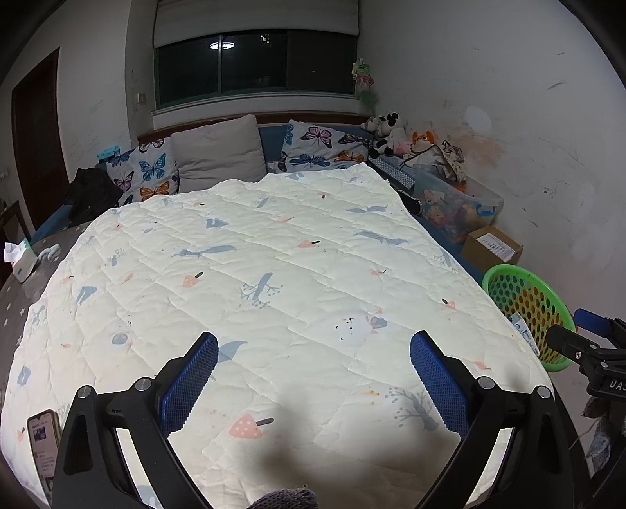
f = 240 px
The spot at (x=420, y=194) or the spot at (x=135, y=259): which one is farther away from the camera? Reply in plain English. The more distant is the spot at (x=420, y=194).
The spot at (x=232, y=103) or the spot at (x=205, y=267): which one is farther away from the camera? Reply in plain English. The more distant is the spot at (x=232, y=103).
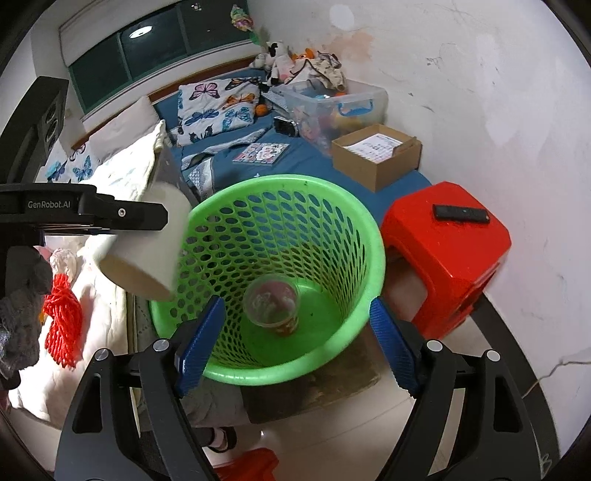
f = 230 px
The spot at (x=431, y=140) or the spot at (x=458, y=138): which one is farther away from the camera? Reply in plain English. The more distant is the spot at (x=431, y=140).
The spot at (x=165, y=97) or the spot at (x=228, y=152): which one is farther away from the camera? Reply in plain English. The more distant is the spot at (x=165, y=97).
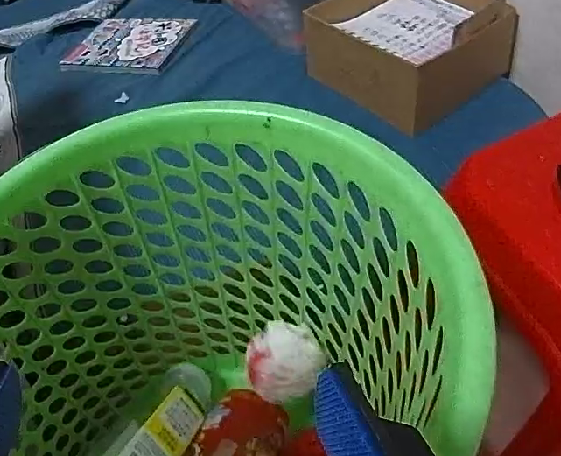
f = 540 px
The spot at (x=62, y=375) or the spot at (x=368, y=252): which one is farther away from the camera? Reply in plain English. The more distant is the spot at (x=62, y=375).
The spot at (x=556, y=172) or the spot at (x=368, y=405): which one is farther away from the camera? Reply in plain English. The more distant is the spot at (x=556, y=172).
